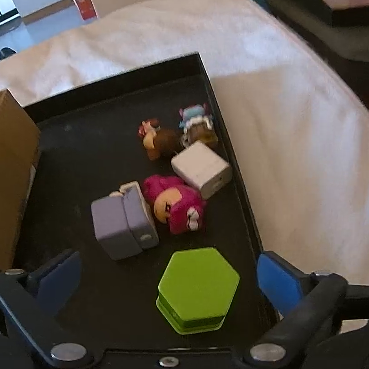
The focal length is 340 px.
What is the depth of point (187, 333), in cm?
22.4
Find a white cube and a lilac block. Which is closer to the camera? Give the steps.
White cube: at (199, 169), depth ≈ 30.3 cm
Lilac block: at (118, 223), depth ≈ 26.0 cm
Depths: 26.0 < 30.3
Closer to the camera: lilac block
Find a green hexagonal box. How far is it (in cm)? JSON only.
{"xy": [198, 293], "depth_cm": 19.9}
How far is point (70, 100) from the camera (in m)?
0.44
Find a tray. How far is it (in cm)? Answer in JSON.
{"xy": [78, 145], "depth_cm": 40.1}
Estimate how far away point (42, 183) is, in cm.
37.6
